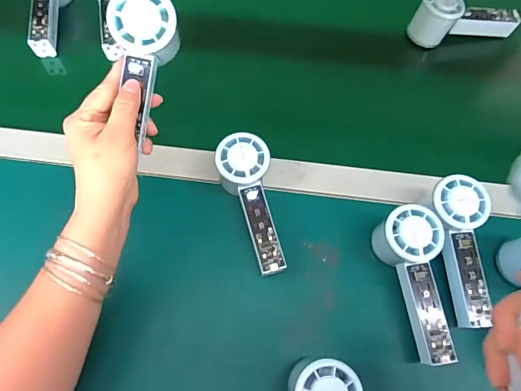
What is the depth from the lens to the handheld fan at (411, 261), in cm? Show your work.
Edges: (405, 204), (421, 363)
Physical size across the line of sight ≈ 15.9 cm
Apparent size = √((421 - 405)² + (363 - 204)²) = 160 px
Focal length ≈ 390 px
Depth = focal length · physical size / apparent size = 390 · 15.9 / 160 = 38.8 cm
